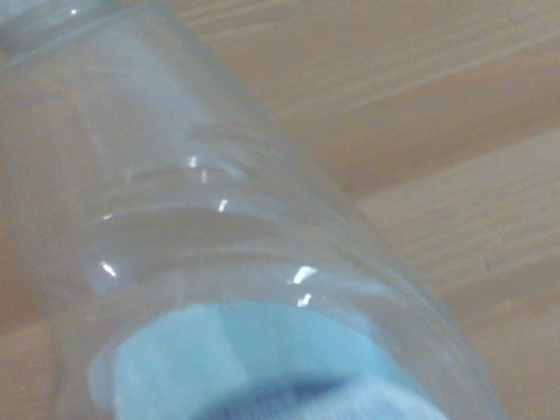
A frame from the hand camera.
How far away from the viewer does the surface at column 539, row 371 sit? Tell me briefly.

Approximately 28.2 centimeters.

What's the depth to the surface at column 533, row 262? Tell me briefly.

29.8 centimeters or so.

Tell me how far into the scene the surface at column 438, row 27 sits, measured from the camera. Tell me briefly.

34.2 centimeters.

How far from the camera would you say the surface at column 386, row 64 is? Tell me briefly.

Approximately 33.8 centimeters.

